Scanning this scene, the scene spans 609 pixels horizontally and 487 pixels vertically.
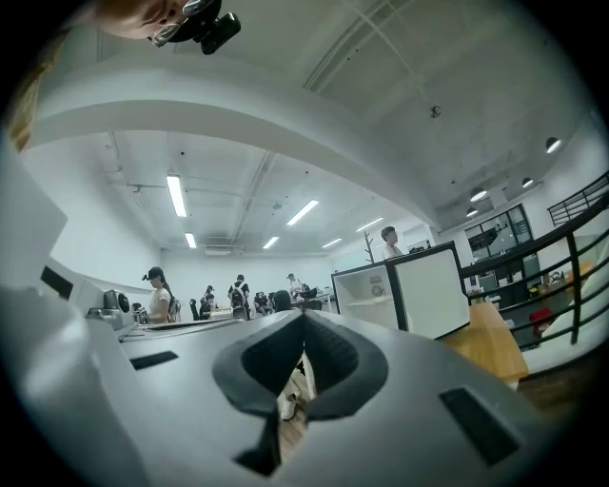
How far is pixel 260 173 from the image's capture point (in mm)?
2573

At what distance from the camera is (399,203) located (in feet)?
6.781

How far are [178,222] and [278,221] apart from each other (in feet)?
10.163

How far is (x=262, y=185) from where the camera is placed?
9.652 feet

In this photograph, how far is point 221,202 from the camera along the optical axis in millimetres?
3090

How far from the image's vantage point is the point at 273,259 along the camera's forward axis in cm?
588.7

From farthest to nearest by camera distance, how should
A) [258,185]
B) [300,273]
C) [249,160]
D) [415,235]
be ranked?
1. [300,273]
2. [415,235]
3. [258,185]
4. [249,160]

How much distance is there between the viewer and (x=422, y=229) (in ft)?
14.546

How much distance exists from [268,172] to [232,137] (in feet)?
6.349

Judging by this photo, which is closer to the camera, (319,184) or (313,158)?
(313,158)

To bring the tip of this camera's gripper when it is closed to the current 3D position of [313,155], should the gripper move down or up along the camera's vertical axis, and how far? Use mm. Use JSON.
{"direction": "up", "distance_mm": 728}

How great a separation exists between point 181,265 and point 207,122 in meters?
5.576

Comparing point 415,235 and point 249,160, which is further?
point 415,235

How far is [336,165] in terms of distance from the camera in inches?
46.43

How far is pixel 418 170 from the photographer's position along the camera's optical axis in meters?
3.025

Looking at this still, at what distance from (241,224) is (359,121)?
3904 mm

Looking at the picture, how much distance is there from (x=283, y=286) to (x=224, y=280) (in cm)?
230.8

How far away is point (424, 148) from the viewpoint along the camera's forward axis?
7.744ft

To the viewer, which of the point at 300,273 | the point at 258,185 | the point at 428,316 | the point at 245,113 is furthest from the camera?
the point at 300,273

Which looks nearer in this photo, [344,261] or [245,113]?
[245,113]

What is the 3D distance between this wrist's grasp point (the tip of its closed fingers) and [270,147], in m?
1.091

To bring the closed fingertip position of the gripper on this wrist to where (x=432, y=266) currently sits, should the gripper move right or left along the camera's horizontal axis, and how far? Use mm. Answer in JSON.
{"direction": "right", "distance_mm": 608}

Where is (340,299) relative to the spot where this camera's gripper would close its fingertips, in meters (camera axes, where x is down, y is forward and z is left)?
(0.323, 0.773, -0.236)

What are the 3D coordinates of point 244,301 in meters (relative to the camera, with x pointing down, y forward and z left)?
(1.325, 2.905, 1.340)

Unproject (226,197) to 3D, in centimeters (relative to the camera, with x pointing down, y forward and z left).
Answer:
(-100.9, 299.6, 178.9)

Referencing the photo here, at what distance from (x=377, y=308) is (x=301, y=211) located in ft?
8.523

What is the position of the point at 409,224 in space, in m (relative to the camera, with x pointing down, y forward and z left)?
(-0.658, 4.768, -4.008)
